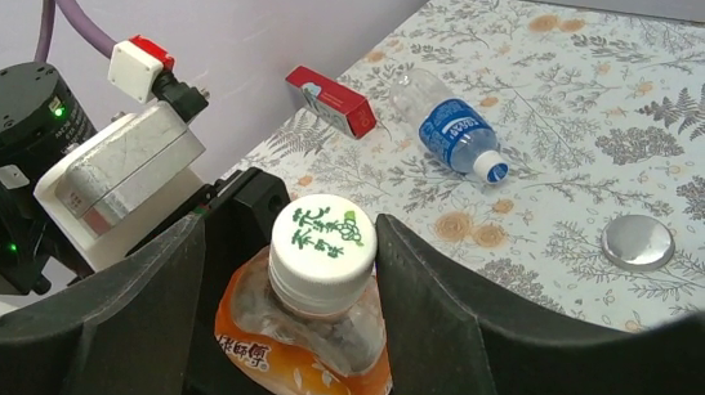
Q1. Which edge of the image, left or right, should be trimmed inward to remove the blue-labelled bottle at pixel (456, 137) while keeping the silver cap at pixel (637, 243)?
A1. Left.

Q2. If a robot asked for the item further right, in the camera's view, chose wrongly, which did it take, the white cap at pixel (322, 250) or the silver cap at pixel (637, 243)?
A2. The white cap.

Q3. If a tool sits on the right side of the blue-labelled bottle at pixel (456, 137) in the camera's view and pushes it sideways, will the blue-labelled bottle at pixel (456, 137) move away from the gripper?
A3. No.

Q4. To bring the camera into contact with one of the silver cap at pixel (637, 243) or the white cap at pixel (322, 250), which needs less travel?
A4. The white cap.

